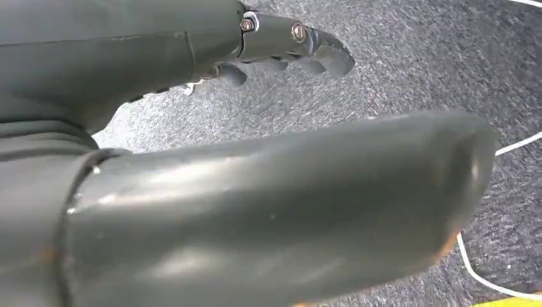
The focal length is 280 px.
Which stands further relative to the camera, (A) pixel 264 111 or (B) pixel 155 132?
(B) pixel 155 132

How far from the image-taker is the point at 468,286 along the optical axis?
38.1 centimetres

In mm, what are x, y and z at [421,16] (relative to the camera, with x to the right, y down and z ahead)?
(254, -252, 483)

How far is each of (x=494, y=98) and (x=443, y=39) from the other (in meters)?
0.128

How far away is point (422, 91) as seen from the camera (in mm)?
465

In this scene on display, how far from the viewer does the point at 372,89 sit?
1.682 ft

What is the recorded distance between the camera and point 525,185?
0.370 m

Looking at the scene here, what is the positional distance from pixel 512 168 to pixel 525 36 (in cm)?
19.8

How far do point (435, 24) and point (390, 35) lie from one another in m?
0.074

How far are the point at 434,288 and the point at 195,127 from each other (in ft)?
2.083

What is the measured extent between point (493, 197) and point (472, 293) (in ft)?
0.448

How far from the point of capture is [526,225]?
0.362m

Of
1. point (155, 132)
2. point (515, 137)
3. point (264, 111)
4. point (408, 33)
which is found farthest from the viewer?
point (155, 132)

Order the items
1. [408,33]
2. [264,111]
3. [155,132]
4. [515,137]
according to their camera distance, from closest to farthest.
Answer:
[515,137] → [408,33] → [264,111] → [155,132]

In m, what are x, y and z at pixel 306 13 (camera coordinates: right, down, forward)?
(0.064, -0.324, 0.610)

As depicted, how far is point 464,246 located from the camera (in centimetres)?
39.0

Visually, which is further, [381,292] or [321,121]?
[321,121]

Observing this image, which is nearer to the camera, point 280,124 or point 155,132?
point 280,124

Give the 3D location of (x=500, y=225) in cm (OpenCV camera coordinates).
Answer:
(30.6, 9.2, 37.5)

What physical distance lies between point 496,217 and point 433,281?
0.127 m

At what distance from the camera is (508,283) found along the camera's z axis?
14.16 inches

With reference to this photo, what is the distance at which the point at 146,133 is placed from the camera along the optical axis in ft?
2.819

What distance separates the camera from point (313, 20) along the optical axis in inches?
23.59
